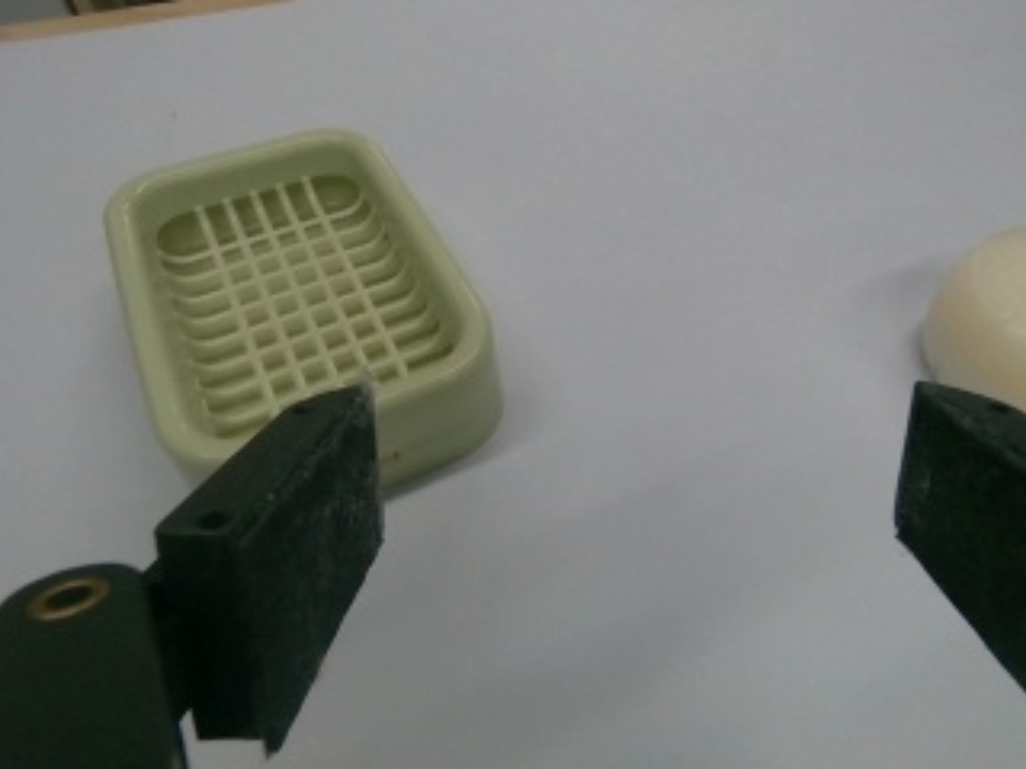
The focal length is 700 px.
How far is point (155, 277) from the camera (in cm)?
19.8
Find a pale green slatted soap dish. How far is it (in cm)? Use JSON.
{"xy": [296, 293], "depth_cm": 20.9}
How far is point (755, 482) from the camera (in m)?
0.19
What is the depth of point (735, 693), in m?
0.16
